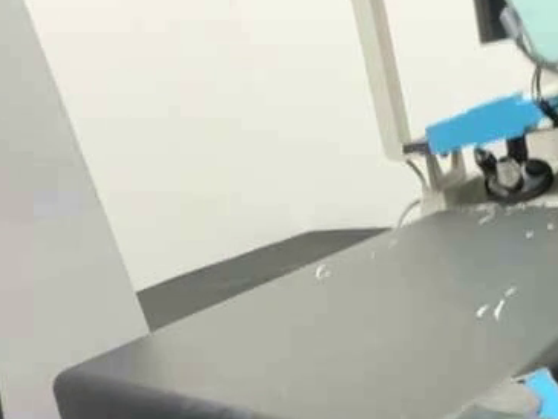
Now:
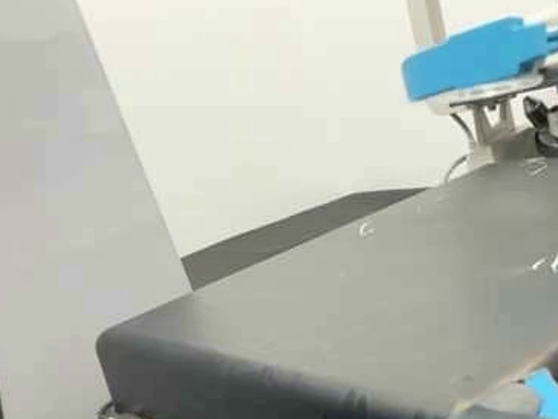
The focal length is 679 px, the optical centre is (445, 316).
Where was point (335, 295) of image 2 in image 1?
[292, 338]
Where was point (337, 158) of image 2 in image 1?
[292, 196]
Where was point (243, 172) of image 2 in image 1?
[198, 208]
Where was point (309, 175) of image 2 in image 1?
[264, 212]
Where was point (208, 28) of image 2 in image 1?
[165, 68]
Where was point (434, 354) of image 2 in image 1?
[386, 395]
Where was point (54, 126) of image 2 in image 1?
[18, 172]
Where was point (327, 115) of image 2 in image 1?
[283, 154]
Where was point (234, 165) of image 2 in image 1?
[188, 202]
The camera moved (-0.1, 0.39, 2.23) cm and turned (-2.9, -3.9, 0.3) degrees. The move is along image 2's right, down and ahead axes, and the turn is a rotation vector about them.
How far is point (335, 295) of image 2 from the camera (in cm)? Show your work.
Same point in image 1: (292, 338)
Lens distortion: small
With the camera's turn undone = (292, 338) rotated by (2.9, 3.9, -0.3) degrees = (340, 304)
Parallax in y = 304 - 295 = 9 px, too small to triangulate
Estimated depth: about 32.7 cm
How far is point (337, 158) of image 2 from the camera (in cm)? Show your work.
Same point in image 1: (292, 196)
Lens distortion: small
With the camera's turn undone = (292, 196) rotated by (2.9, 3.9, -0.3) degrees = (338, 163)
Parallax in y = 163 - 158 = 5 px, too small to triangulate
Estimated depth: about 126.1 cm
